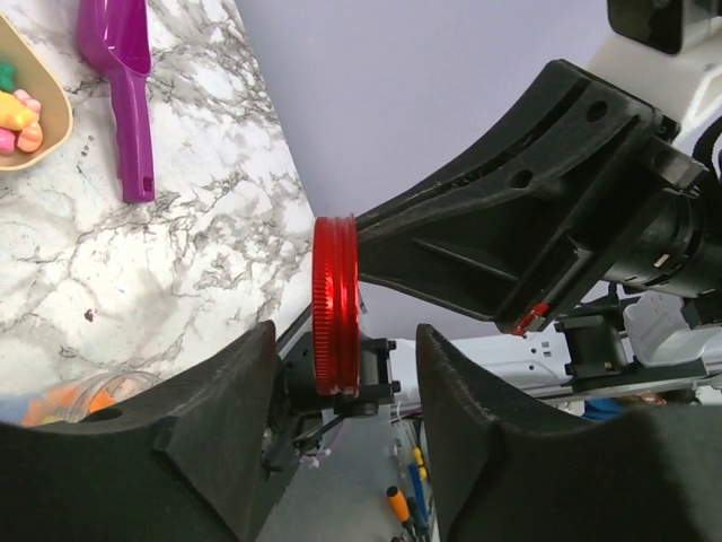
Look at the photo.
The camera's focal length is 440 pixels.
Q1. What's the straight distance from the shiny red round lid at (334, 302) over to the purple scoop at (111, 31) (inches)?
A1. about 15.5in

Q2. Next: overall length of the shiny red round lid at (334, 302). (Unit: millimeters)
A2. about 59mm

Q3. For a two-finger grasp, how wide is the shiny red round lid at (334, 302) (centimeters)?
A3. about 1.4cm

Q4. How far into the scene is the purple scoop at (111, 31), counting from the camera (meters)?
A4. about 0.382m

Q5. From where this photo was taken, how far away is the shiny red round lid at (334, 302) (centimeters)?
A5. about 13.7cm

